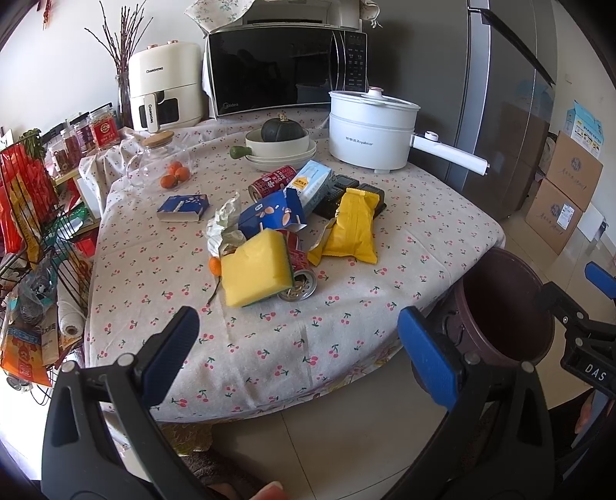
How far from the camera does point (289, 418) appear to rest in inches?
15.93

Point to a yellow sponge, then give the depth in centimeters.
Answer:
(256,269), 23.0 centimeters

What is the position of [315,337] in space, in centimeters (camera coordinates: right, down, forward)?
(1.9, 10.2, 23.9)

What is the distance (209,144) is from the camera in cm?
59.1

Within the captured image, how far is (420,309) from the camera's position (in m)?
0.269

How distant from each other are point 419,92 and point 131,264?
87.7cm

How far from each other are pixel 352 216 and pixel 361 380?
1.259 feet

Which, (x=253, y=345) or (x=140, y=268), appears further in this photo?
(x=140, y=268)

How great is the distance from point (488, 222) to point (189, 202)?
1.993 feet

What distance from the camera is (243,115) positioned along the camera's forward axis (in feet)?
1.962

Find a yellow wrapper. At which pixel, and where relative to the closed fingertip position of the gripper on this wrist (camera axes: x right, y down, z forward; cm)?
[354, 231], offset (7.8, -4.9, 18.5)

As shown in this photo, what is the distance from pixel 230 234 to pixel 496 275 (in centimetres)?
53.1

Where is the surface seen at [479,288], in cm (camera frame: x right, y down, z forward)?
(41.4, 10.5, 41.3)

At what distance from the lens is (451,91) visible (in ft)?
1.512

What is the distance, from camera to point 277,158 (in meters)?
0.477

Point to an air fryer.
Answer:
[166,89]

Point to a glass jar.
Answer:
(160, 158)

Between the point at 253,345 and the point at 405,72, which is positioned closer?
the point at 253,345

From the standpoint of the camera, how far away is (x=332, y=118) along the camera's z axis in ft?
1.722

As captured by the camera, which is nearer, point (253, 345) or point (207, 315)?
point (253, 345)

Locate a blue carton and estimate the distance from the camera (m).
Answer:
(272,215), 0.323 m

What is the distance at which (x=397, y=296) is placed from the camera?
26.1cm

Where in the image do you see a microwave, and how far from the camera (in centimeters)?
[285, 73], 51.8 centimeters
